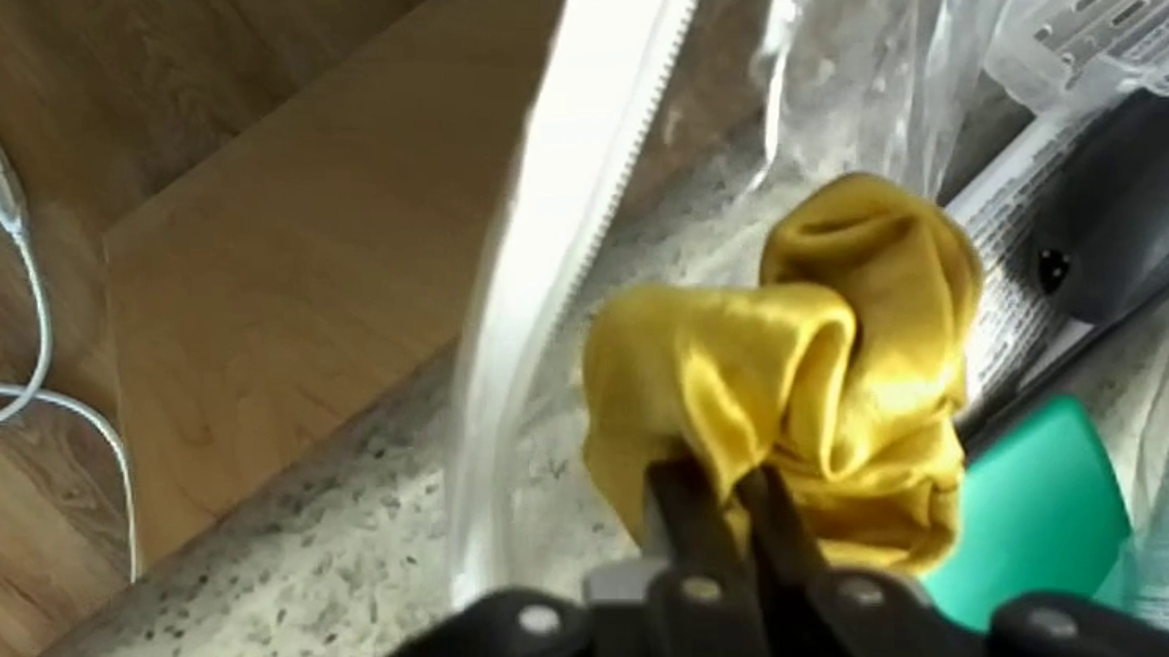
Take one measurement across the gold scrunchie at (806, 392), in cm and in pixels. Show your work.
True size: about 5.3 cm
Edge pixels: (581, 346), (971, 383)
Size in the image = sqrt((971 - 581)^2 + (383 - 346)^2) = 392 px
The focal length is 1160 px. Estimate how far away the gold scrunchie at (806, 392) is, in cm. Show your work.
Distance from the camera = focal length * true size / size in the image = 1160 * 5.3 / 392 = 15.7 cm
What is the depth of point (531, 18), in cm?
69.7
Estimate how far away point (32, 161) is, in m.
0.976
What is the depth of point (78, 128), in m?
0.984
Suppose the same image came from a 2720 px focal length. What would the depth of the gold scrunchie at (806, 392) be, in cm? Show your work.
Distance from the camera = focal length * true size / size in the image = 2720 * 5.3 / 392 = 36.8 cm
